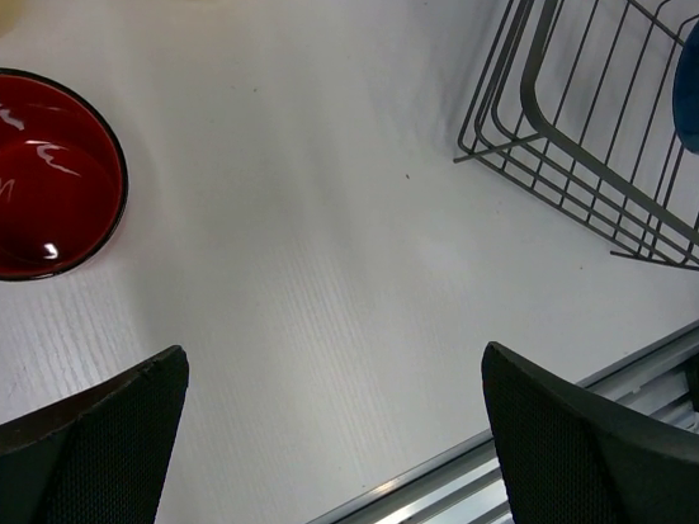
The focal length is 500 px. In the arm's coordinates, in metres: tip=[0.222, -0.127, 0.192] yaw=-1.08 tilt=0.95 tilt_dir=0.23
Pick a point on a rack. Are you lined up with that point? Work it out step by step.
Rack: at (570, 116)
Going straight down, the gripper lands at: (237, 329)
Error right in the image ≈ 0.274 m
Error up in the image ≈ 0.174 m
Image right, in the arm's axes = (cos(yaw), sin(yaw)) = (cos(-1.08), sin(-1.08)) = (0.471, -0.882)
Image up, in the arm's axes = (-sin(yaw), cos(yaw)) = (0.882, 0.471)
Move = error right · image right + error up · image up = 0.274 · (0.471, -0.882) + 0.174 · (0.882, 0.471) = (0.283, -0.160) m
Target = tip + move = (0.222, -0.127) + (0.283, -0.160) = (0.505, -0.287) m
Length of the move = √(0.283² + (-0.160)²) = 0.325 m
Lined up (within 0.02 m)? 0.325 ≥ 0.02, so no
